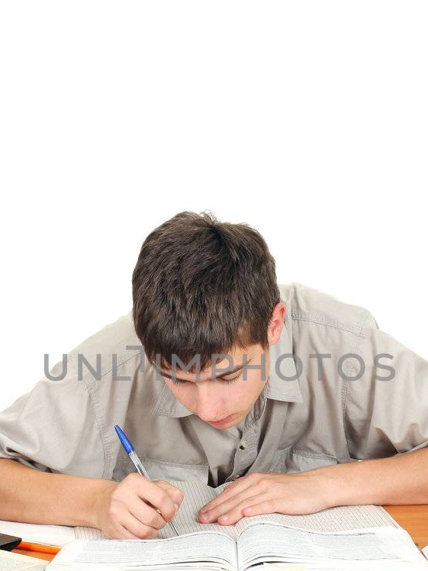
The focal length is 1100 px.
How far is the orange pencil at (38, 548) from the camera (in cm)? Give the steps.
Edges: (17, 544), (59, 550)
True size parallel to the image plane ≈ 6.3 cm
Apparent size = sqrt((59 - 17)^2 + (550 - 544)^2) = 42 px
Depth = focal length * true size / apparent size = 1100 * 6.3 / 42 = 165.0 cm
